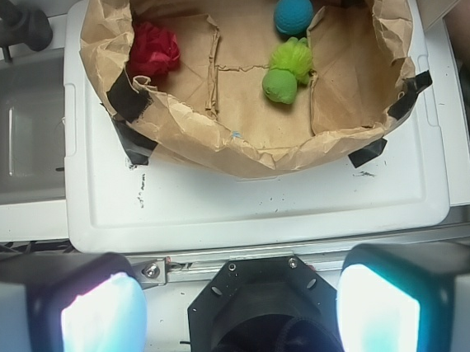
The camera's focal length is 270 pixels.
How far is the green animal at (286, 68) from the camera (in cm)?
28.4
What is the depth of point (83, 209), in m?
0.290
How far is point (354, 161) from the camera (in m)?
0.285
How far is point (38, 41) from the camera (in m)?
0.306
